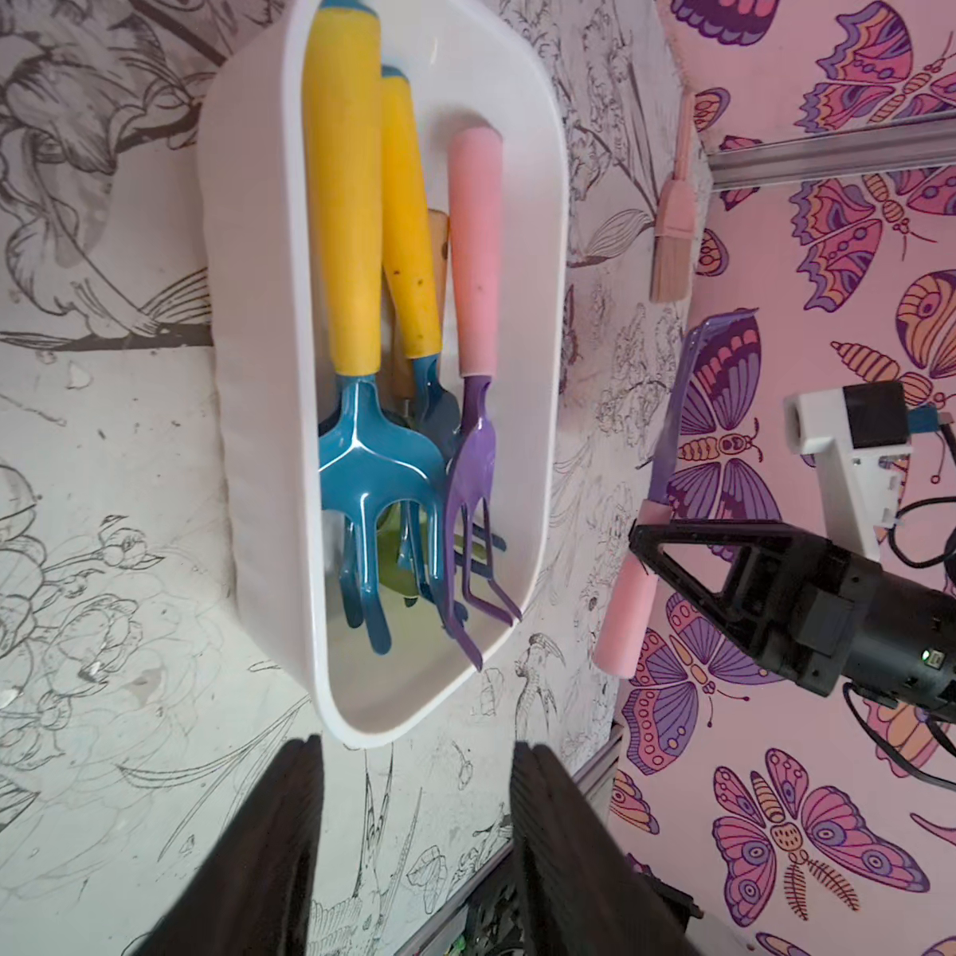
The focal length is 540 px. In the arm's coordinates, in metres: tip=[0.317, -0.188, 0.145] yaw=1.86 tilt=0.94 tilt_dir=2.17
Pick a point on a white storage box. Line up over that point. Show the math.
White storage box: pixel (475, 71)
Spot straight below the gripper: (95, 576)
Error right in the image: about 0.137 m
Error up in the image: about 0.166 m
Image right, in the arm's axes = (cos(yaw), sin(yaw)) = (cos(1.86), sin(1.86)) = (-0.285, 0.958)
Image up, in the arm's axes = (-sin(yaw), cos(yaw)) = (-0.958, -0.285)
Move = error right * image right + error up * image up = 0.137 * (-0.285, 0.958) + 0.166 * (-0.958, -0.285) = (-0.198, 0.084) m
Goal = tip + move = (0.317, -0.188) + (-0.198, 0.084) = (0.119, -0.104) m
Length of the move = sqrt((-0.198)^2 + 0.084^2) = 0.215 m
Lined up to begin with (within 0.02 m)? 0.215 >= 0.02, so no
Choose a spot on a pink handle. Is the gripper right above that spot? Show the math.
Pink handle: pixel (475, 161)
Spot straight below the gripper: (95, 576)
Error right in the image: about 0.156 m
Error up in the image: about 0.141 m
Image right, in the arm's axes = (cos(yaw), sin(yaw)) = (cos(1.86), sin(1.86)) = (-0.285, 0.958)
Image up, in the arm's axes = (-sin(yaw), cos(yaw)) = (-0.958, -0.285)
Move = error right * image right + error up * image up = 0.156 * (-0.285, 0.958) + 0.141 * (-0.958, -0.285) = (-0.180, 0.109) m
Goal = tip + move = (0.317, -0.188) + (-0.180, 0.109) = (0.137, -0.079) m
Length of the move = sqrt((-0.180)^2 + 0.109^2) = 0.210 m
Lined up (within 0.02 m)? 0.210 >= 0.02, so no
